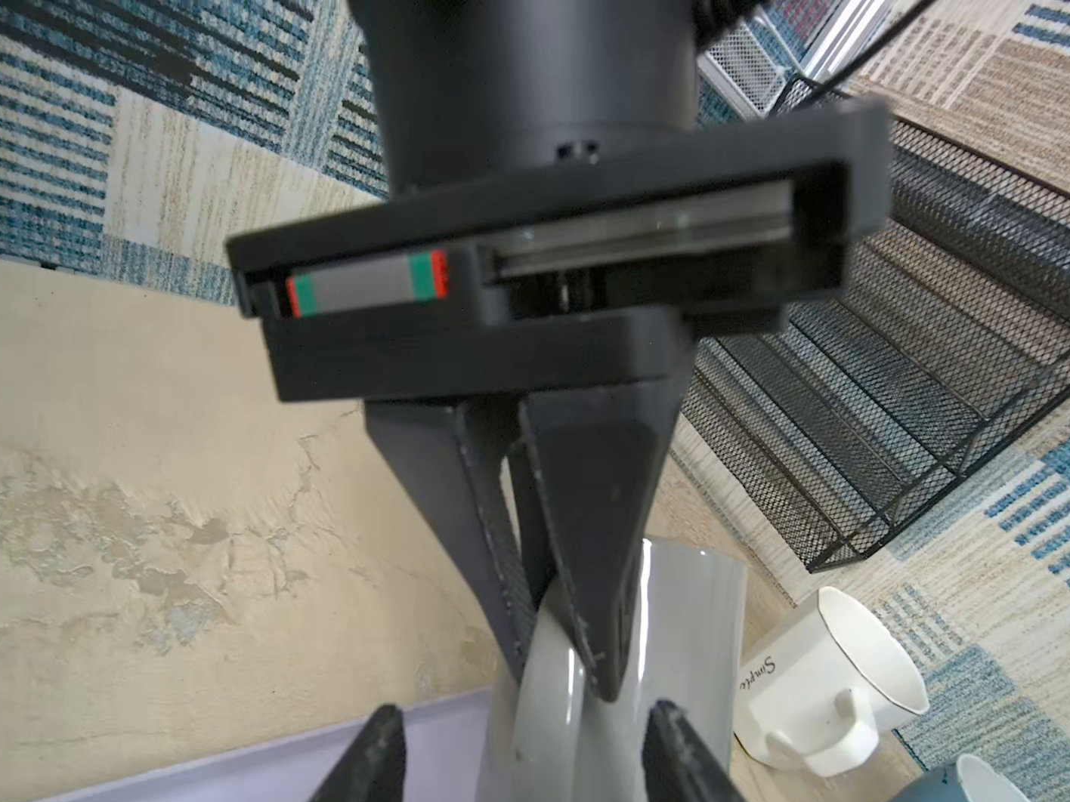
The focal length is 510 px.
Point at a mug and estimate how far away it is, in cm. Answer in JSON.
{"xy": [829, 684], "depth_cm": 32.1}
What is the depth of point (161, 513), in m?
0.274
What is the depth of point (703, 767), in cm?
7.4
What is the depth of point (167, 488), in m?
0.286
